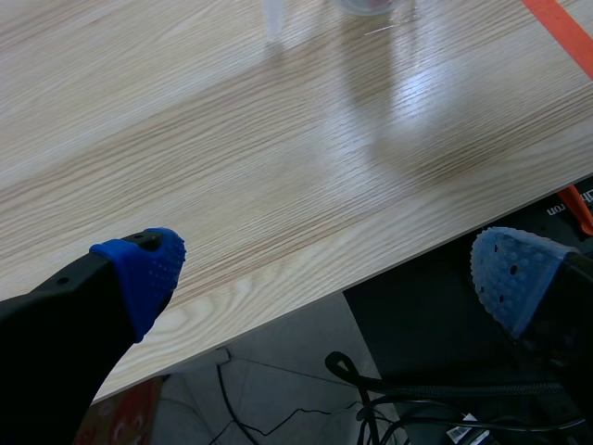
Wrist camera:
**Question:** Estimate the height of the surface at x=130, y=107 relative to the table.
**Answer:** 0.000 meters.

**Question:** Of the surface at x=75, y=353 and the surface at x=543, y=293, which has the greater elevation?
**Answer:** The surface at x=75, y=353.

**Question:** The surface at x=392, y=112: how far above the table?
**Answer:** 0.000 meters.

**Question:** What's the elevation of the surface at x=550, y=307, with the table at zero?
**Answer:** 0.157 meters.

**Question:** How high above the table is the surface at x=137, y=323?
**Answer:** 0.162 meters.

